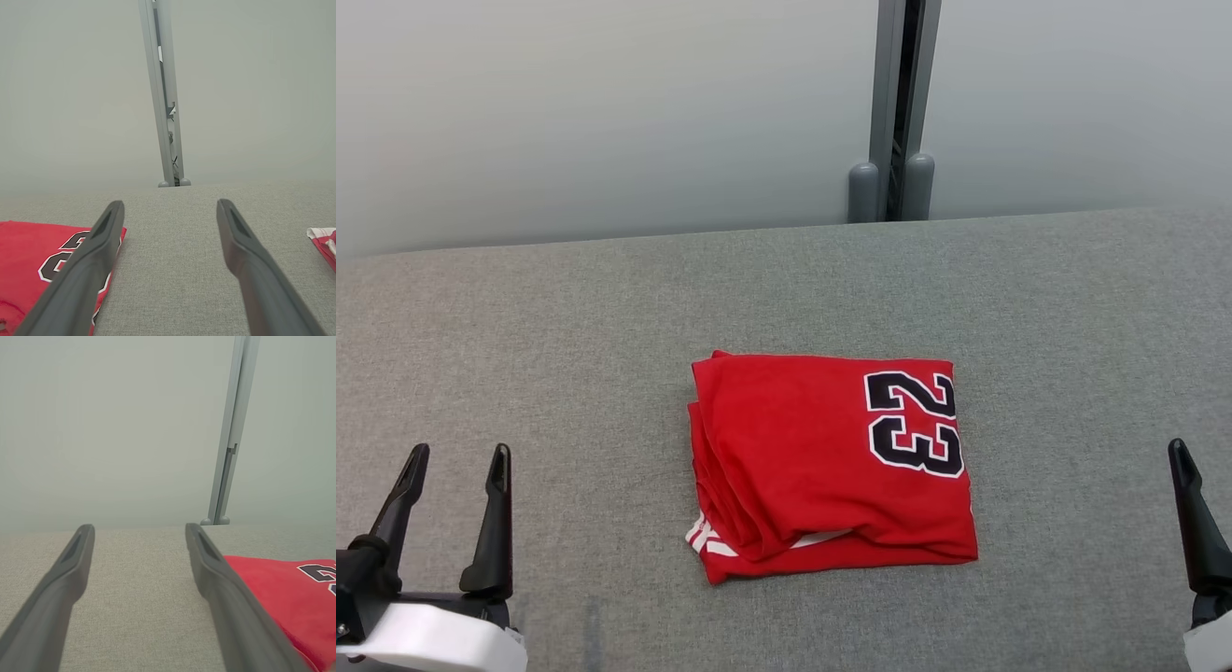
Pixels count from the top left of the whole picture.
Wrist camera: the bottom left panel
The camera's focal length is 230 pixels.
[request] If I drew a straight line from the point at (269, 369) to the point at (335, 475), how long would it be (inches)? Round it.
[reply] Approximately 19 in
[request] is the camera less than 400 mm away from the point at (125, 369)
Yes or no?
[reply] No
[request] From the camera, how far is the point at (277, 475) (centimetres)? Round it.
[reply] Approximately 85 cm
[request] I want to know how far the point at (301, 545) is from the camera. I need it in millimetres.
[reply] Approximately 466 mm
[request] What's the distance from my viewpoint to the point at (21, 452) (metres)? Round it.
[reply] Approximately 0.63 m
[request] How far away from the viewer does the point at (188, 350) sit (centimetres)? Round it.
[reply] Approximately 64 cm
